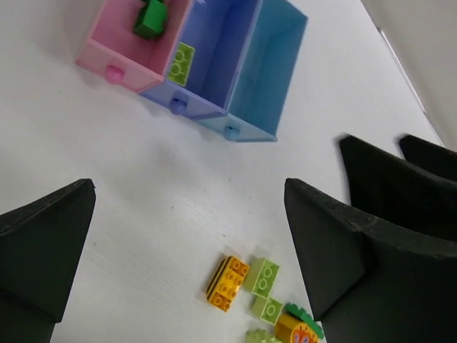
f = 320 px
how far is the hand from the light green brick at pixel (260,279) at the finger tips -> The separation between the fingertips and the light green brick at pixel (260,279) measures 32.4 cm.
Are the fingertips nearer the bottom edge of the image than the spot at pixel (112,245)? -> No.
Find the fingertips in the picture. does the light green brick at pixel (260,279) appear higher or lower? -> The light green brick at pixel (260,279) is lower in the picture.
